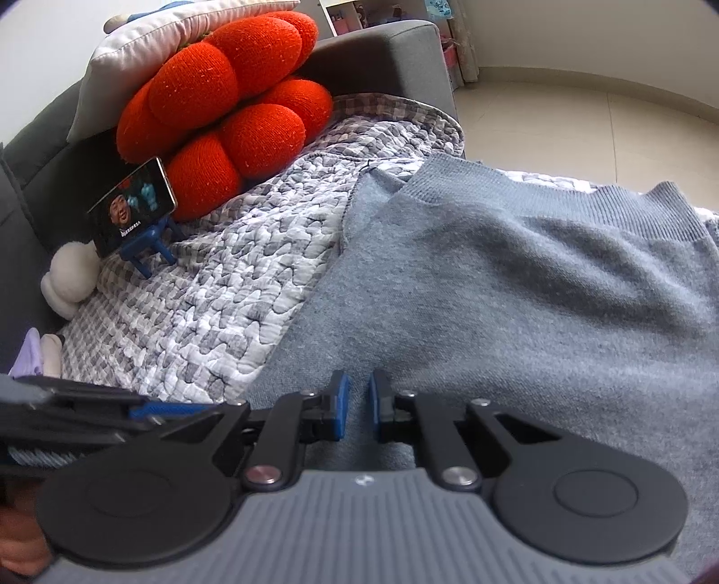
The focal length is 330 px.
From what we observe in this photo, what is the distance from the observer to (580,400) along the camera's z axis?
0.372 ft

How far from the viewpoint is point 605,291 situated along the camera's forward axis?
0.454ft

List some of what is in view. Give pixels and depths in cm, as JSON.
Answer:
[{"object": "phone", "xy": [132, 205], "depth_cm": 34.7}, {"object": "grey sweater", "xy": [517, 288], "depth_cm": 16.4}, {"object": "quilted cover", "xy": [215, 305], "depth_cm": 26.5}]

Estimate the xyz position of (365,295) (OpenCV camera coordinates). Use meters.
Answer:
(0.003, -0.001, 0.197)

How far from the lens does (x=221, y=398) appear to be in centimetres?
20.3

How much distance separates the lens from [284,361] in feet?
0.584

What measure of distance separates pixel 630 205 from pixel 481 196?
0.113 metres

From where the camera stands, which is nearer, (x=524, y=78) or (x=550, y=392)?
(x=550, y=392)

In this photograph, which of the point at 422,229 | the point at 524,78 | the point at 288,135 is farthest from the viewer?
the point at 524,78

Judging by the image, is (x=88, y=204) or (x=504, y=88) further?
(x=504, y=88)

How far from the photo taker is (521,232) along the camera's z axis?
0.174 meters

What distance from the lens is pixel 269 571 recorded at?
3.4 centimetres

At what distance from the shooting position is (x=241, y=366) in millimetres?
214

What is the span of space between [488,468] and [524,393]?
6.8cm

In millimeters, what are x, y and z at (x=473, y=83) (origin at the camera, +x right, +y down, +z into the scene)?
(649, -1237, 1553)

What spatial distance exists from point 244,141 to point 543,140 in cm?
111.5

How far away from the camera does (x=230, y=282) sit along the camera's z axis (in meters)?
0.278

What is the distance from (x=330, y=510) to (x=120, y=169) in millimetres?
748
